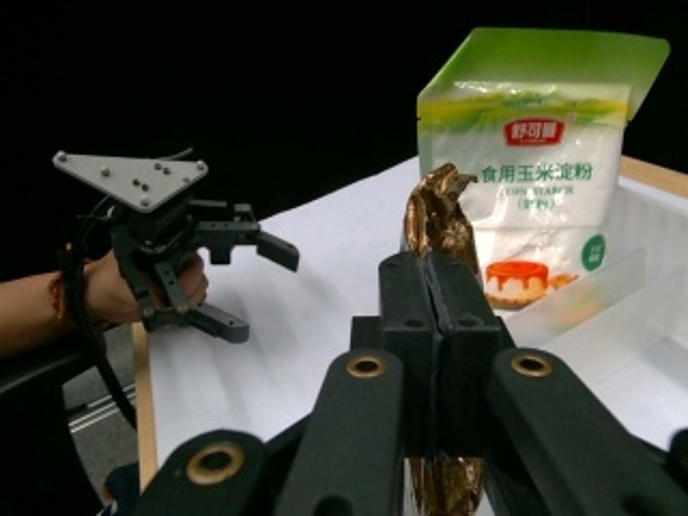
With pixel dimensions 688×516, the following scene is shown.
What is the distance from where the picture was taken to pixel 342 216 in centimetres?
55.7

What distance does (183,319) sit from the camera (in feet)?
1.119

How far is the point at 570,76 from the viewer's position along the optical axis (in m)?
0.290

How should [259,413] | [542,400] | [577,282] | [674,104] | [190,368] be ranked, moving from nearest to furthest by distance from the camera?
1. [542,400]
2. [577,282]
3. [259,413]
4. [190,368]
5. [674,104]

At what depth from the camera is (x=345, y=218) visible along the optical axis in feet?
1.814

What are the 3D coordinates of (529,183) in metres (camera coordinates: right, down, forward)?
(0.125, -0.050, 0.305)

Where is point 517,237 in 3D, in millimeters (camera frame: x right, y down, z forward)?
(116, -14, 304)

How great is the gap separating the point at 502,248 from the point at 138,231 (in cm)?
25.9

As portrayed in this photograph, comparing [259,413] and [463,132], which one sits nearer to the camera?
[463,132]

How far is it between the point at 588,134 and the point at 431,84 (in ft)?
0.361

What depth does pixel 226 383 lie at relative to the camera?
1.257 feet

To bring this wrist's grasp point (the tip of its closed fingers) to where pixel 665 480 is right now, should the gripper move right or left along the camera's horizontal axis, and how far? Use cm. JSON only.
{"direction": "right", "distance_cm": 1.6}

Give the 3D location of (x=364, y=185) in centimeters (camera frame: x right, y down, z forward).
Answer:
(2.8, -9.3, 60.6)

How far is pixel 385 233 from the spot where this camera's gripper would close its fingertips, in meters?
0.394

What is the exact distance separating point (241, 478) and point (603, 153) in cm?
31.5

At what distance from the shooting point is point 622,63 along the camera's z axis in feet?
0.932

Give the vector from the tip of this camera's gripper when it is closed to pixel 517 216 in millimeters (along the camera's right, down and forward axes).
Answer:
(99, -37, 194)

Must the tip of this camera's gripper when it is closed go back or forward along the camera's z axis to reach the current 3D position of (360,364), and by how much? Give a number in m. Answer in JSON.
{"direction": "back", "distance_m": 0.038}

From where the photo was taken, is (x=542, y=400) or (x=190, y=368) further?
(x=190, y=368)

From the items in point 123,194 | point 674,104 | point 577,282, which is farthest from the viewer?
point 674,104

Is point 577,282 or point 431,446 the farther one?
point 577,282

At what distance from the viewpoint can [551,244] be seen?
30.0cm

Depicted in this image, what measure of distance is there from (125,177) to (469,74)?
0.788 ft

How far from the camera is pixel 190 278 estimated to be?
0.408m

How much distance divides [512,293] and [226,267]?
33.0 centimetres

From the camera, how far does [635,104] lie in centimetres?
29.9

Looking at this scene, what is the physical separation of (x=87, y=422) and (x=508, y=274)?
139.0 cm
